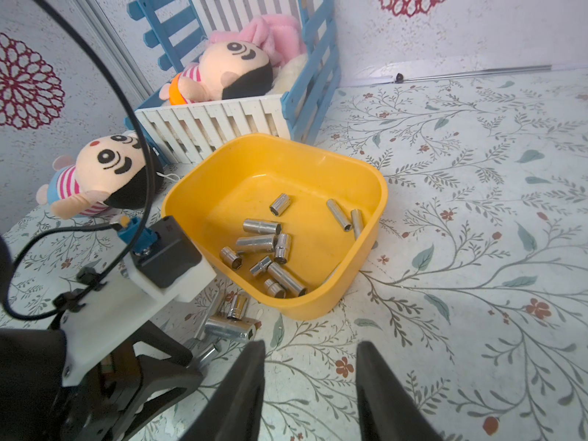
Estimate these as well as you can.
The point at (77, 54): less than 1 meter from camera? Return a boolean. True
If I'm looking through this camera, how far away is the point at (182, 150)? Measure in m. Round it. 0.46 meters
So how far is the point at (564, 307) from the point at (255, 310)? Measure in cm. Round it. 27 centimeters
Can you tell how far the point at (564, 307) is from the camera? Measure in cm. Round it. 19 centimeters
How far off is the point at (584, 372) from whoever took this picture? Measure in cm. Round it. 16 centimeters
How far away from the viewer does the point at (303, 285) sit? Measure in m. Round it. 0.26 meters
